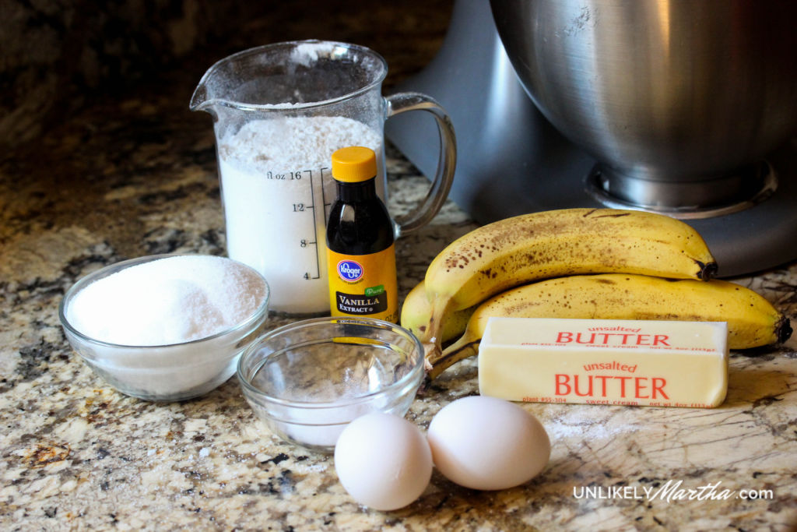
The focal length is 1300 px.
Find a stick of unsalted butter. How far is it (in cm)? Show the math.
Location: (605, 361)
Edge pixels: (480, 358), (727, 365)
Apparent size = √((727 − 480)² + (365 − 358)²) = 247 px
Actual size ≈ 12.4 cm
Distance from the camera = focal length × actual size ÷ apparent size = 1300 × 12.4 ÷ 247 = 65.3 cm
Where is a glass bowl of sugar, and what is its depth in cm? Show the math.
Location: (166, 323)
Edge pixels: (65, 332), (266, 311)
Apparent size = √((266 − 65)² + (332 − 311)²) = 202 px
Actual size ≈ 10.6 cm
Distance from the camera = focal length × actual size ÷ apparent size = 1300 × 10.6 ÷ 202 = 68.2 cm
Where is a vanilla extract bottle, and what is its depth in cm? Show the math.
Location: (360, 241)
Edge pixels: (352, 146), (368, 317)
Apparent size = √((368 − 352)² + (317 − 146)²) = 172 px
Actual size ≈ 9.3 cm
Distance from the camera = focal length × actual size ÷ apparent size = 1300 × 9.3 ÷ 172 = 70.3 cm
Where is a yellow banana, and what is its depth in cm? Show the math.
Location: (557, 255)
Edge pixels: (426, 278), (696, 233)
Apparent size = √((696 − 426)² + (278 − 233)²) = 274 px
Actual size ≈ 14.9 cm
Distance from the camera = focal length × actual size ÷ apparent size = 1300 × 14.9 ÷ 274 = 70.7 cm
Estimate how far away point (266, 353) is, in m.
0.70
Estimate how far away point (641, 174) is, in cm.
77.5
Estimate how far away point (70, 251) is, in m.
0.86
